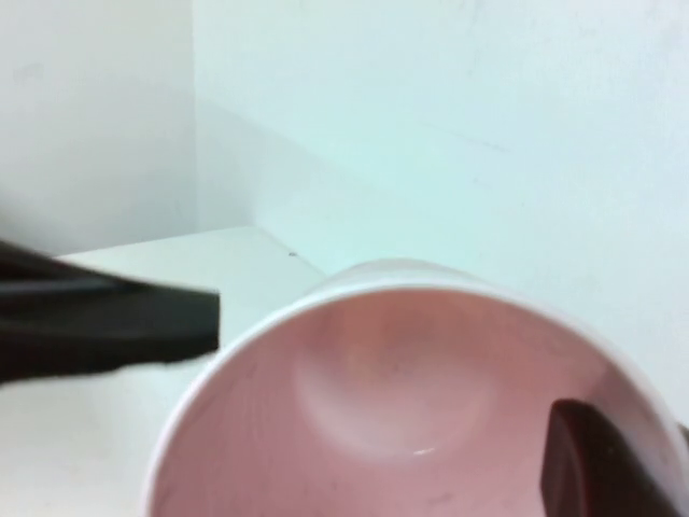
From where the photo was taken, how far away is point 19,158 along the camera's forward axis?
1.049m

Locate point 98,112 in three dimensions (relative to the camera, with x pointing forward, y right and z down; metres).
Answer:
(1.077, -0.390, -0.252)

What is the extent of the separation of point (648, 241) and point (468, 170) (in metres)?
0.193

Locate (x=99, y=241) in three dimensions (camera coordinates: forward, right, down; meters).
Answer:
(1.180, -0.426, -0.043)

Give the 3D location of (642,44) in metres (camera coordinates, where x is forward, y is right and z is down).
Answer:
(0.482, 0.225, -0.163)

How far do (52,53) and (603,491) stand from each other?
1091 millimetres

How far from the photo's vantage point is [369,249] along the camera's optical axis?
2.674 ft

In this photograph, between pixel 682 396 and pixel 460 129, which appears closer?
pixel 682 396

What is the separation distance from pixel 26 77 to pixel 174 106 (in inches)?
9.28

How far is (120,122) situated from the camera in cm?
110.3

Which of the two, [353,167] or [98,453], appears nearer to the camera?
[98,453]

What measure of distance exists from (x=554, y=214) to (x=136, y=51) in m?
0.771

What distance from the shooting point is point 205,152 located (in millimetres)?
1145

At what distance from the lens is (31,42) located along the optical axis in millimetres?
984

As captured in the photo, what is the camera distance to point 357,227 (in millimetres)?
826

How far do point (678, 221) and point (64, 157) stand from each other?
93.3 centimetres

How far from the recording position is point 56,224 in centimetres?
112.9

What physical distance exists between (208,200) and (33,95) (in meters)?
0.324

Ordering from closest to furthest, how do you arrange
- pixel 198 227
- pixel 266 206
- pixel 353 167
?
pixel 353 167 → pixel 266 206 → pixel 198 227

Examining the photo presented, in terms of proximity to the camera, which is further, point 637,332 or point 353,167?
point 353,167

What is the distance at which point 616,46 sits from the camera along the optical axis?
1.638ft

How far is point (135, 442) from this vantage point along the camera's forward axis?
632 millimetres

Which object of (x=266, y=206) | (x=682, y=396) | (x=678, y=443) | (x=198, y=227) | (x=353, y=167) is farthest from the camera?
(x=198, y=227)
